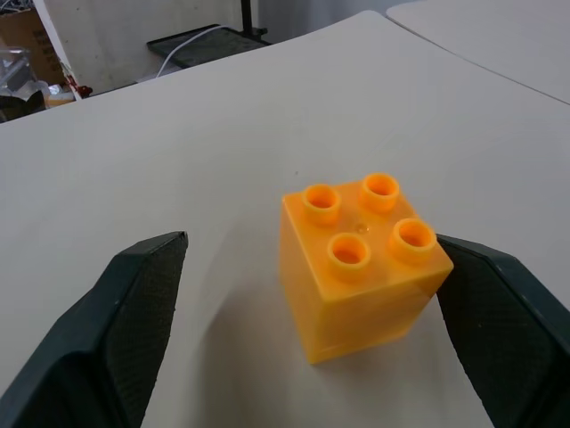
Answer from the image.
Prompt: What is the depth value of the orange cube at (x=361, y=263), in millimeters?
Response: 75 millimetres.

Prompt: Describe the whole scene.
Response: An orange toy block with four round studs on top sits on a pale tabletop between two dark gripper fingers. In the background, past the edge of the table, there is a dark flat object with a pale cable, and some clutter at the upper left.

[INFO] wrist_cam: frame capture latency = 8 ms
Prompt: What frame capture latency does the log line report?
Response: The log line reports a frame capture latency of 8 ms.

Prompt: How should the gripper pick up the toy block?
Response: Center the fingers on opposite sides of the block and close them gently until it is held firmly.

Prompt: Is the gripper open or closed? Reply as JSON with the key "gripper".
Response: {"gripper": "open"}

